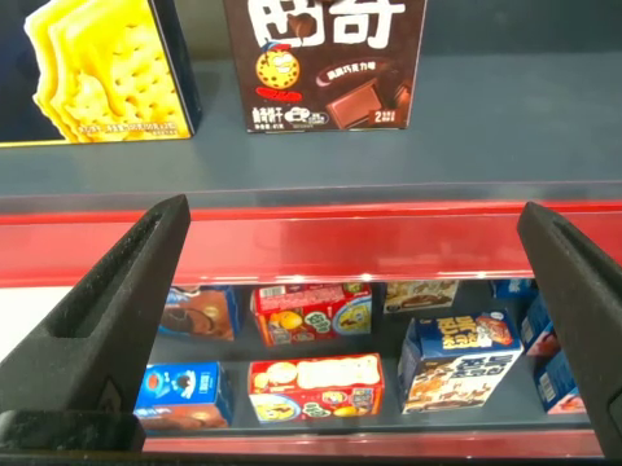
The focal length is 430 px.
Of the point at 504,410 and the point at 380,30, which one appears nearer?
the point at 380,30

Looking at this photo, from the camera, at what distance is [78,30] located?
0.642ft

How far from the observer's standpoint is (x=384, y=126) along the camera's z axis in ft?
0.76

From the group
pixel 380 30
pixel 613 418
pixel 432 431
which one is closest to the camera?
pixel 613 418

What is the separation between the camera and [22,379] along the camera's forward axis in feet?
0.23

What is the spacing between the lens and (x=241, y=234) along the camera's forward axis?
209 millimetres

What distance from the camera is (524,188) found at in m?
0.21

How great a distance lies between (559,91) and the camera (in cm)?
25.8

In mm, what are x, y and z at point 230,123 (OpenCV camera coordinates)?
(-46, -63, 244)

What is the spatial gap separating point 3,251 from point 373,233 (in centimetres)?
18.5

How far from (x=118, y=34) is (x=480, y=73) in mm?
213

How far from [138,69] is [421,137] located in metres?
0.15

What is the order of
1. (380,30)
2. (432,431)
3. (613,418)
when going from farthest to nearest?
1. (432,431)
2. (380,30)
3. (613,418)

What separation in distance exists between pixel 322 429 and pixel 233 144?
1.367 feet

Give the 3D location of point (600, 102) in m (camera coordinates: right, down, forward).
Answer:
(0.174, -0.078, 0.249)

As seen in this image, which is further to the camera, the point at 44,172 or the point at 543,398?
the point at 543,398

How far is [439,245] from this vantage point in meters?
0.21

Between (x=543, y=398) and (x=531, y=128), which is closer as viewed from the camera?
(x=531, y=128)

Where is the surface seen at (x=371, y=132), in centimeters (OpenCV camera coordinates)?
(3.3, -5.5, 23.4)

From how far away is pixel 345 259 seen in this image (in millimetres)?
206

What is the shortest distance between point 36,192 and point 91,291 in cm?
16.5

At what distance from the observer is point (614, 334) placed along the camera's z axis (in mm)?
83

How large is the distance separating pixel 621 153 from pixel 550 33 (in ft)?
0.46
